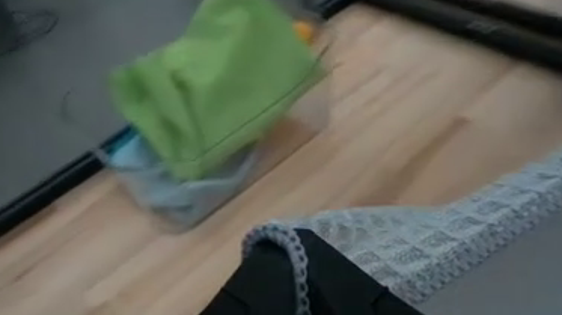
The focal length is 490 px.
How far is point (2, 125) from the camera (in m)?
2.191
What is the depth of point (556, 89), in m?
0.516
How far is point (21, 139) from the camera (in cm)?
209.8
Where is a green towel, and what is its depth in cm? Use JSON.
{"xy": [208, 91], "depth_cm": 48.4}
